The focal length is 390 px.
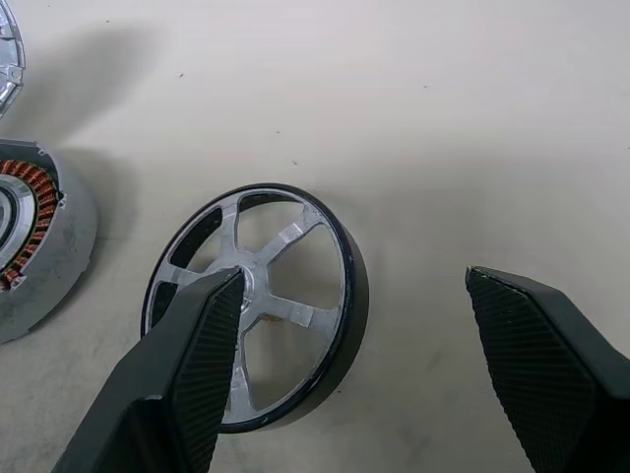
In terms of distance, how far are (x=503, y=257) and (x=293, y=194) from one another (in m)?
0.078

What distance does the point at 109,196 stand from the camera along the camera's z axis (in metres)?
0.189

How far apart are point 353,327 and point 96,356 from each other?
10.6 cm

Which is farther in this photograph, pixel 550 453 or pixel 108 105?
pixel 108 105

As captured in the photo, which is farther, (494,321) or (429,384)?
(429,384)

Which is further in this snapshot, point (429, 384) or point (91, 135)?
point (91, 135)

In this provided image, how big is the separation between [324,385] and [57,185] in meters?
0.143

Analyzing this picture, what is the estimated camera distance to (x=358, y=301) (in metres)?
0.119

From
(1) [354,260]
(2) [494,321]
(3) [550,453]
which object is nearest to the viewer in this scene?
(3) [550,453]

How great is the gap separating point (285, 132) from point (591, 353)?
15.5cm

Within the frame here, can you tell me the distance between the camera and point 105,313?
0.529 ft

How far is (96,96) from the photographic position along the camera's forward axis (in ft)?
0.734

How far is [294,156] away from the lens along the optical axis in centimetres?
18.0

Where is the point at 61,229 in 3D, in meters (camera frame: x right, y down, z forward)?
(-0.098, -0.003, 0.153)

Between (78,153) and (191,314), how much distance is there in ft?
0.579

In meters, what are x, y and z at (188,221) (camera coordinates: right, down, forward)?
(-0.047, -0.006, 0.151)

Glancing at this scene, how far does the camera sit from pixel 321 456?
12.5 cm

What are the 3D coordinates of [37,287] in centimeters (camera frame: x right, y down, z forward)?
(-10.4, 1.9, 14.8)

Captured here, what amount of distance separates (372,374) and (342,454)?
0.026 metres

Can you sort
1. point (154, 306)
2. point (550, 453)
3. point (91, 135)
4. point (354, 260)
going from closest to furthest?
point (550, 453) → point (354, 260) → point (154, 306) → point (91, 135)

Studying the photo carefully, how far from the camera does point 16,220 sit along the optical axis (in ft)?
0.523

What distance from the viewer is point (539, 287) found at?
8.0cm

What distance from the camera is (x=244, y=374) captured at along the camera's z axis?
4.65 inches
